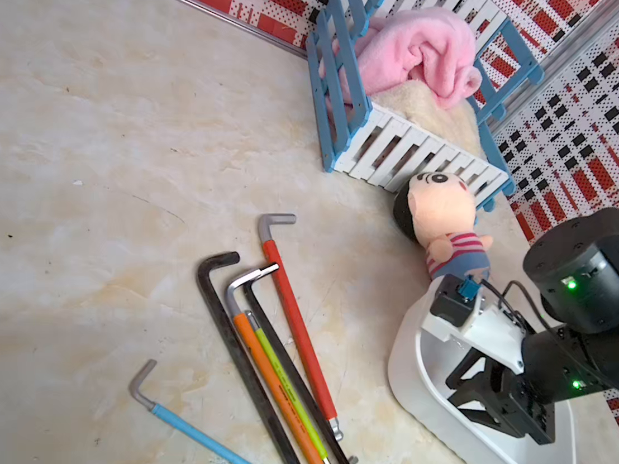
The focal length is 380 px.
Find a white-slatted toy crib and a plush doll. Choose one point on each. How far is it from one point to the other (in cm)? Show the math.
White-slatted toy crib: at (374, 144), depth ≈ 49.9 cm
Plush doll: at (434, 210), depth ≈ 49.1 cm
Gap across the image ≈ 11.3 cm
Depth gap = 49.9 - 49.1 = 0.8 cm
Straight-line distance = √(gap across the image² + depth gap²) = √(11.3² + 0.8²) = 11.3 cm
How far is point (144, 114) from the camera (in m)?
0.392
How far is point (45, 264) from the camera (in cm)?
27.7
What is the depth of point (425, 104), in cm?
50.9
